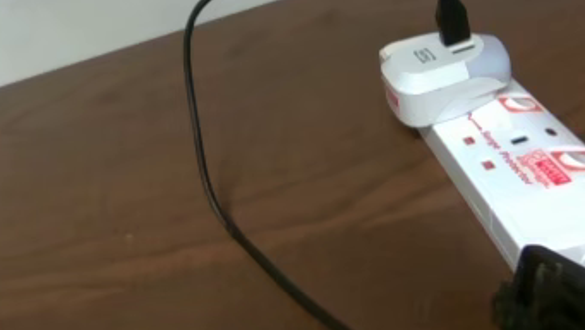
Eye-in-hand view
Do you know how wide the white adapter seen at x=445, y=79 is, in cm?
7.1 cm
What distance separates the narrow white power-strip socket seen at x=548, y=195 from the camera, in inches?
10.2 in
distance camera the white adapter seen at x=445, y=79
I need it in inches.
12.5 in
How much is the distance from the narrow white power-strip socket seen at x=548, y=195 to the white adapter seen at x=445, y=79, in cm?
8.4 cm
